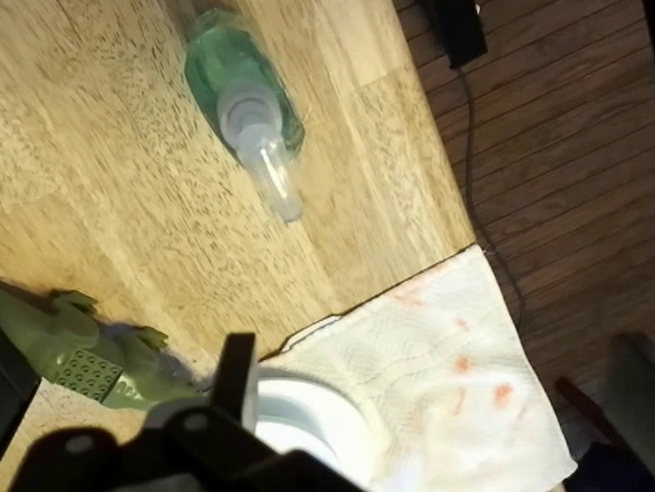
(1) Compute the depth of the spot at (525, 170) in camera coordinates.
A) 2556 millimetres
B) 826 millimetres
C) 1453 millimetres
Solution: C
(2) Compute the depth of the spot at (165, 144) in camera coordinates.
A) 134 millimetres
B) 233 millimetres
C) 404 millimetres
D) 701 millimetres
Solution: C
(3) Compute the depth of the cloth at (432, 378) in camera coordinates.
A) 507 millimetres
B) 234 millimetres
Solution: A
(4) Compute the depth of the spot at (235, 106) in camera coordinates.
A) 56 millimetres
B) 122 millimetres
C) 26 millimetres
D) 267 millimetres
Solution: D
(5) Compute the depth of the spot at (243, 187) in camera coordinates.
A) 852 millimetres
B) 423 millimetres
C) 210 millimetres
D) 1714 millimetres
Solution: B
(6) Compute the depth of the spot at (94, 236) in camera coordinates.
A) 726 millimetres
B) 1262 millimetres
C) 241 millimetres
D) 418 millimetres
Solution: D
